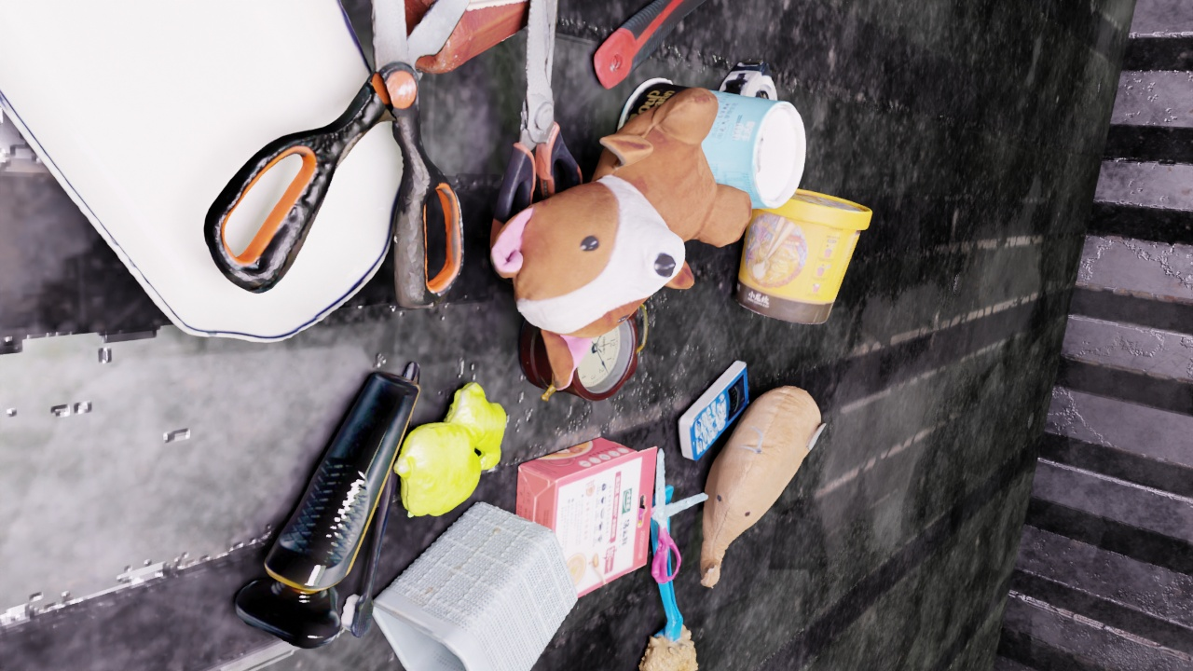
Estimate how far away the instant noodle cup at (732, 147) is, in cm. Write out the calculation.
Endpoints: (639, 85), (800, 183)
Real span ≈ 14.8 cm
Span in pixels = √((800 − 639)² + (183 − 85)²) = 188 px
Focal length ≈ 860 px
Distance from the camera = focal length × real span ÷ span in pixels = 860 × 14.8 ÷ 188 = 67.7 cm
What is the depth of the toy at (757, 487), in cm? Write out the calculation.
Endpoints: (818, 407), (701, 583)
Real span ≈ 21.8 cm
Span in pixels = √((818 − 701)² + (583 − 407)²) = 211 px
Distance from the camera = focal length × real span ÷ span in pixels = 860 × 21.8 ÷ 211 = 88.9 cm
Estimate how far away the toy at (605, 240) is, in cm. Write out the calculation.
Endpoints: (496, 273), (715, 96)
Real span ≈ 18.8 cm
Span in pixels = √((715 − 496)² + (273 − 96)²) = 282 px
Distance from the camera = focal length × real span ÷ span in pixels = 860 × 18.8 ÷ 282 = 57.3 cm
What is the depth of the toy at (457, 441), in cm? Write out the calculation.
Endpoints: (401, 503), (501, 404)
Real span ≈ 9.5 cm
Span in pixels = √((501 − 401)² + (503 − 404)²) = 141 px
Distance from the camera = focal length × real span ÷ span in pixels = 860 × 9.5 ÷ 141 = 57.9 cm
